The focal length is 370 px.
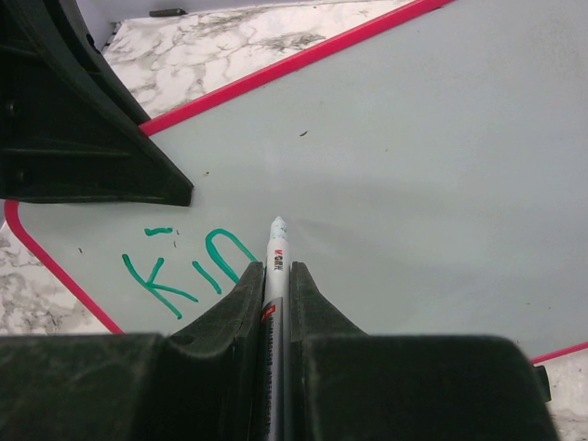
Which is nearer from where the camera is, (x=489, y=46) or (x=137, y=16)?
(x=489, y=46)

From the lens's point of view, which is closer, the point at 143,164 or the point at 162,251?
the point at 143,164

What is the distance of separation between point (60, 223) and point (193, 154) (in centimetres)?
8.5

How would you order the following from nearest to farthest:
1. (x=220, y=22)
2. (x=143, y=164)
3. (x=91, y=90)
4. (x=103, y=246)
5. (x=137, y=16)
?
(x=91, y=90)
(x=143, y=164)
(x=103, y=246)
(x=220, y=22)
(x=137, y=16)

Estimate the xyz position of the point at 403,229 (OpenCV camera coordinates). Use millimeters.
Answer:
(64, 5, 213)

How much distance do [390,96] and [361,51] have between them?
0.081 feet

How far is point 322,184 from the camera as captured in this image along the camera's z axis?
19.1cm

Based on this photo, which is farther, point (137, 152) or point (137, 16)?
point (137, 16)

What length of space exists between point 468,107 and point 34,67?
0.19 m

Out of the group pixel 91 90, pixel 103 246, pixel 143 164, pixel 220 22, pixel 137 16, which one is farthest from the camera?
pixel 137 16

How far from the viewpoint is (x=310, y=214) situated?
0.660 ft

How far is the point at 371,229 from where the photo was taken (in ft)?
0.70

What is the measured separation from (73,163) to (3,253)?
20.31 inches

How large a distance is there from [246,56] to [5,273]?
0.48 metres

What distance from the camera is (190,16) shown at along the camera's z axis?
2.156 ft

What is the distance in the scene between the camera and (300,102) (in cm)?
16.6

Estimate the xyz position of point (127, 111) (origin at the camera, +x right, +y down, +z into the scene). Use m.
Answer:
(-0.078, -0.051, 0.171)

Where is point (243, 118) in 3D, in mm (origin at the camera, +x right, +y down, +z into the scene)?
(-23, -47, 168)

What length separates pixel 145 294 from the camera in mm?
221

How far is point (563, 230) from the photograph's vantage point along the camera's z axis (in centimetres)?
21.8

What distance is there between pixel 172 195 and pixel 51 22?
84mm

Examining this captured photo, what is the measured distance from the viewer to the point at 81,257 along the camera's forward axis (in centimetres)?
20.6

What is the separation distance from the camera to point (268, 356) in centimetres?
9.6
